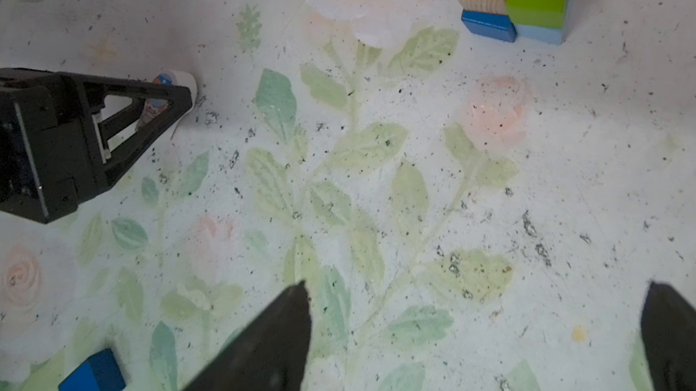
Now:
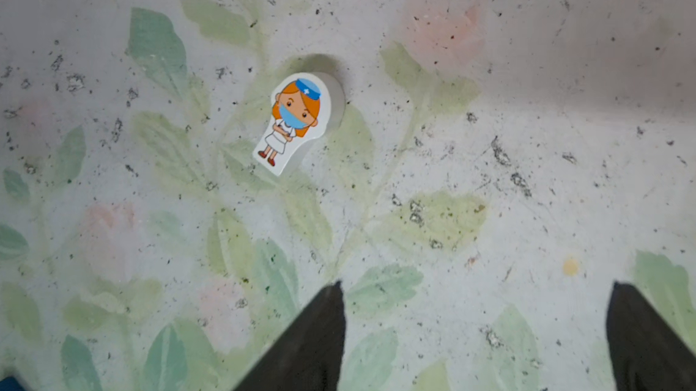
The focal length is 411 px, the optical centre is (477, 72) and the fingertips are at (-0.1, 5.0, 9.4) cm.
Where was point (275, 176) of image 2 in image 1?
[347, 215]
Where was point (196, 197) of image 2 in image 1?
[283, 222]
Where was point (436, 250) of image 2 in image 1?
[467, 299]
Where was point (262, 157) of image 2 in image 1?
[339, 198]
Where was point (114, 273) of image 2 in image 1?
[207, 274]
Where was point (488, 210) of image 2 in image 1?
[514, 272]
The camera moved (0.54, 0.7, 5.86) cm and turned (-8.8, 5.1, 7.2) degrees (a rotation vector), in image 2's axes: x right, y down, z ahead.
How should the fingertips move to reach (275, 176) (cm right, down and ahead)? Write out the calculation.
Same point in image 1: (347, 215)
Lens distortion: small
Corrected for the turn = (347, 215) rotated by (8.8, -5.1, -7.2) degrees = (327, 168)
Disparity in x = 327 - 275 = 52 px
Pixels from centre = 327 - 477 = -150 px
Depth = (focal length * move right - pixels from centre * move ahead) / disparity = (411 * 0.54 - (-150) * 5.86) / 52 = (221.94 - (-879)) / 52 = 1100.94 / 52 = 21.2 cm
Right of the camera ≈ -10.4 cm
Down from the camera ≈ 5.0 cm
Offset = (right, down, depth) - fingertips = (-10.4, 5.0, 21.2) - (-0.1, 5.0, 9.4) = (-10.3, 0.0, 11.8) cm
If I closed now, would that point be between the fingertips? no
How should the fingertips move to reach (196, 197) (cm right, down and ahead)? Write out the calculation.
Same point in image 1: (283, 222)
Lens distortion: small
Corrected for the turn = (283, 222) rotated by (8.8, -5.1, -7.2) degrees = (264, 184)
Disparity in x = 264 - 196 = 68 px
Pixels from centre = 264 - 477 = -213 px
Depth = (focal length * move right - pixels from centre * move ahead) / disparity = (411 * 0.54 - (-213) * 5.86) / 68 = (221.94 - (-1248.18)) / 68 = 1470.12 / 68 = 21.6 cm
Right of the camera ≈ -14.7 cm
Down from the camera ≈ 6.1 cm
Offset = (right, down, depth) - fingertips = (-14.7, 6.1, 21.6) - (-0.1, 5.0, 9.4) = (-14.6, 1.1, 12.2) cm
If I closed now, would that point be between the fingertips? no
